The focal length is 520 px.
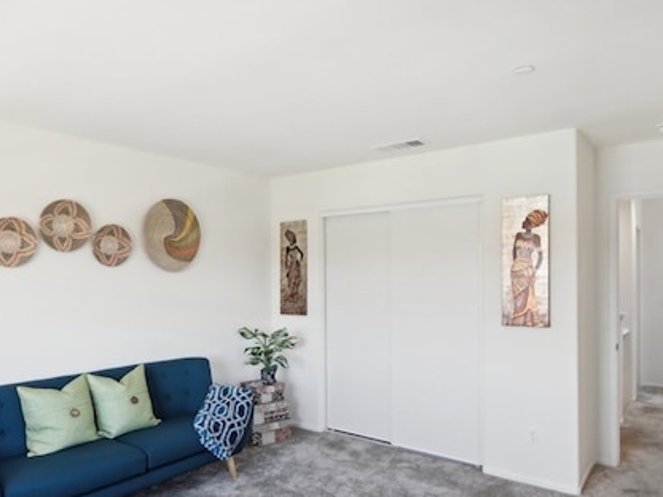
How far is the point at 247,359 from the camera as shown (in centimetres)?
475

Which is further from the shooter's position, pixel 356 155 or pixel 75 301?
pixel 356 155

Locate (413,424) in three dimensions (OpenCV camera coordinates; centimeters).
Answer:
(68, 147, 438)

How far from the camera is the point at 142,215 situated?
393 cm

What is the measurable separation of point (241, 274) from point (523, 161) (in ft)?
8.28

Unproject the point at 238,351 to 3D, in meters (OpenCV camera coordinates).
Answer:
(-0.85, 0.94, 4.69)

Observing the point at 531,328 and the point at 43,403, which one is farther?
the point at 531,328

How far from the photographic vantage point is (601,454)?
13.3 feet

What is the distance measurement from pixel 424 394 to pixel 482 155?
1.95 meters

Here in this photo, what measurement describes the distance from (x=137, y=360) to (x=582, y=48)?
339 cm

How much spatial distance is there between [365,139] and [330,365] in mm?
2196

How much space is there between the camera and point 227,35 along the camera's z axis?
210 centimetres

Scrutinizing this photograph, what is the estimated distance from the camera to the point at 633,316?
6243 mm

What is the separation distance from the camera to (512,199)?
378 cm

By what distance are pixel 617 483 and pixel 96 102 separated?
4.13 meters

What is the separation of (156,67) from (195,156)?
1.79 m

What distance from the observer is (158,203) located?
403 centimetres

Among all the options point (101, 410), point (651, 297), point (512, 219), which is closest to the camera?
point (101, 410)

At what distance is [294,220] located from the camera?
5000 mm

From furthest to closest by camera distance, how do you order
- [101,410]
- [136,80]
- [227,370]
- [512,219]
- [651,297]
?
[651,297], [227,370], [512,219], [101,410], [136,80]

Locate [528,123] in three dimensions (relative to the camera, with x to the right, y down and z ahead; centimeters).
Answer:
(123, -78, 341)

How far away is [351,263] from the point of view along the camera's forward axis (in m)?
4.79

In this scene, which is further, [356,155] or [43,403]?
[356,155]
